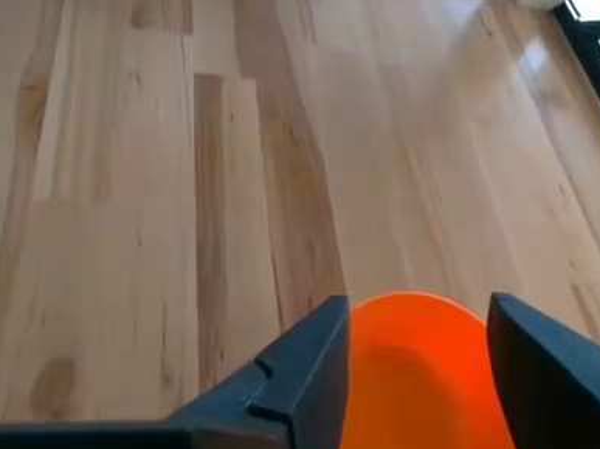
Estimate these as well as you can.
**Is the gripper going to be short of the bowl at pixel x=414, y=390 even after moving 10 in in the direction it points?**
No.

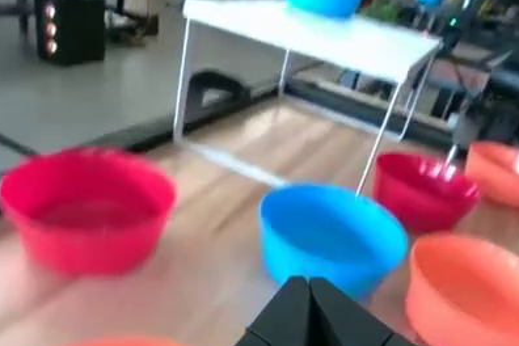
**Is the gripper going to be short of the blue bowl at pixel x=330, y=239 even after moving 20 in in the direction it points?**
No.

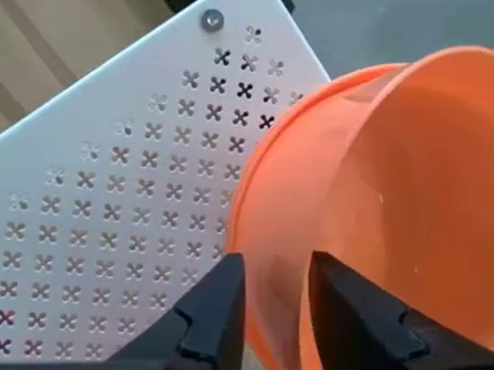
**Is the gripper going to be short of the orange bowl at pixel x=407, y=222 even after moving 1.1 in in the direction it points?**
Yes.

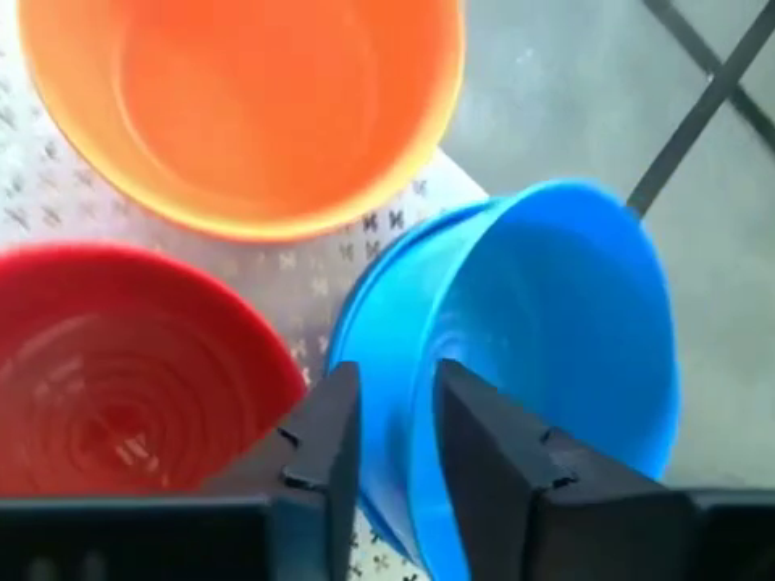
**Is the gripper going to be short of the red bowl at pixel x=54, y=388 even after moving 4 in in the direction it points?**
No.

